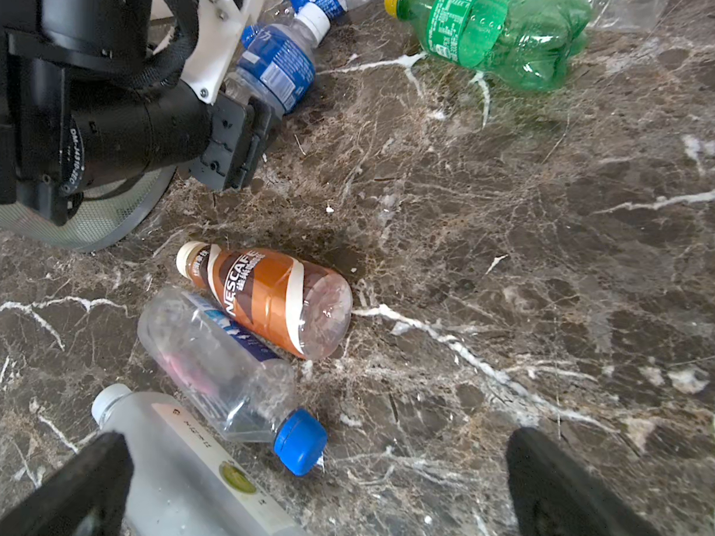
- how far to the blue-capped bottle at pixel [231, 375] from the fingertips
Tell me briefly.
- 6.9 inches from the fingertips.
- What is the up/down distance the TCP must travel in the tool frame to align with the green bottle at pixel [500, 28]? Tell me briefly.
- 3.2 inches up in the tool frame.
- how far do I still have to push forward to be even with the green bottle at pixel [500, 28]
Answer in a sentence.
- It's 9.4 inches.
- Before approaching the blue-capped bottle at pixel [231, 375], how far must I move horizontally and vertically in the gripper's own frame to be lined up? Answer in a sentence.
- You'd move 2.1 inches left and 4.3 inches down.
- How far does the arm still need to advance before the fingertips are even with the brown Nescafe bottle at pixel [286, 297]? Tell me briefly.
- Roughly 5.5 inches ahead of the tips.
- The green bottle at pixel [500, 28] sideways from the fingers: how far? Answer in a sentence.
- It's 5.1 inches right.
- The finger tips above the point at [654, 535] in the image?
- Yes.
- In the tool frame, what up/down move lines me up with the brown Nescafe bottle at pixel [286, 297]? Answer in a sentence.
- The gripper should go 2.4 inches down.
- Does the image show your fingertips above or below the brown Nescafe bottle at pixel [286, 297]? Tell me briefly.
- In the image, the fingertips are below the brown Nescafe bottle at pixel [286, 297].
